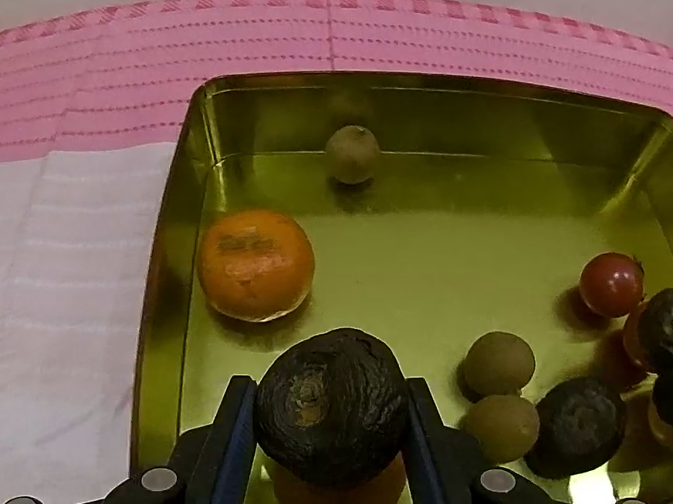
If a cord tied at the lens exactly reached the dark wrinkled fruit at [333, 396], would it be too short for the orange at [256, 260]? yes
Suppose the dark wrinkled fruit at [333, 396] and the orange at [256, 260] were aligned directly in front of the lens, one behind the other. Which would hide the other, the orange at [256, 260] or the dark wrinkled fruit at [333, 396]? the dark wrinkled fruit
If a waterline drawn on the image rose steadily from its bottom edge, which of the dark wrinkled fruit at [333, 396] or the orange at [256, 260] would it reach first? the dark wrinkled fruit
